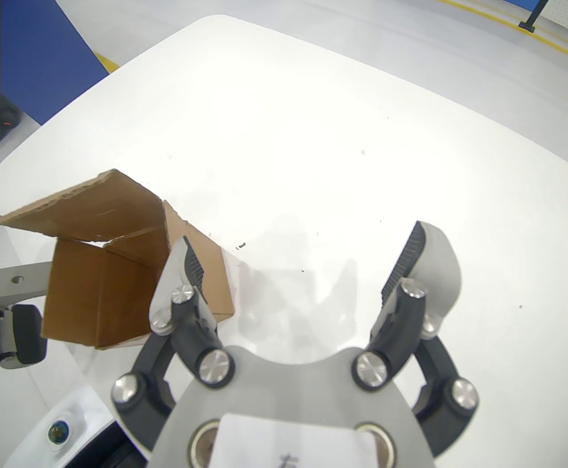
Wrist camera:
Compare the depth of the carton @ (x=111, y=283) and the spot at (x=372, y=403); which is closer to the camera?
Going with the spot at (x=372, y=403).
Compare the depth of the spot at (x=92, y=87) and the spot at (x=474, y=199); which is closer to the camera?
Going with the spot at (x=474, y=199).
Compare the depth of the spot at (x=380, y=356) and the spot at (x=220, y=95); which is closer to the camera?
Going with the spot at (x=380, y=356).
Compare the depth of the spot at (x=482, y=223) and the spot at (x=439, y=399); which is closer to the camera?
Going with the spot at (x=439, y=399).
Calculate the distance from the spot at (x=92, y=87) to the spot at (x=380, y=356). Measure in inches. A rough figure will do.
approx 24 inches
